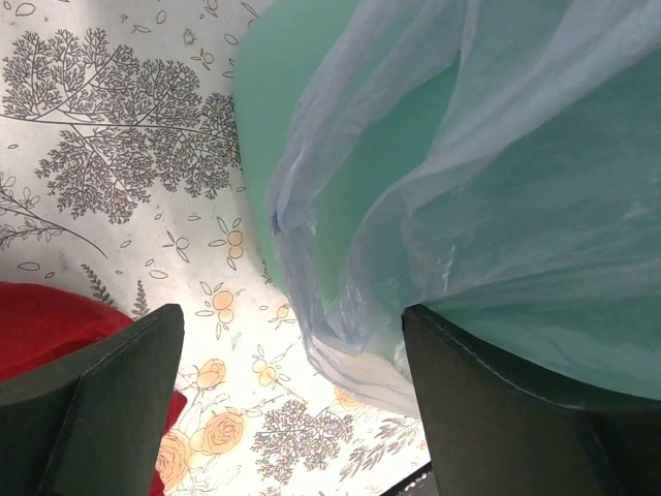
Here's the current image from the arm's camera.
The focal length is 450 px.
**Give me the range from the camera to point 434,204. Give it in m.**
Roughly 0.121 metres from the viewpoint.

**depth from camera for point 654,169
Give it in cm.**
Close to 10.0 centimetres.

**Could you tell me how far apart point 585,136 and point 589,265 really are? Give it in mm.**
Around 30 millimetres, point to point.

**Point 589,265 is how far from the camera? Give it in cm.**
I'd say 10.7 centimetres.

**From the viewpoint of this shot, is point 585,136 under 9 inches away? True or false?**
True

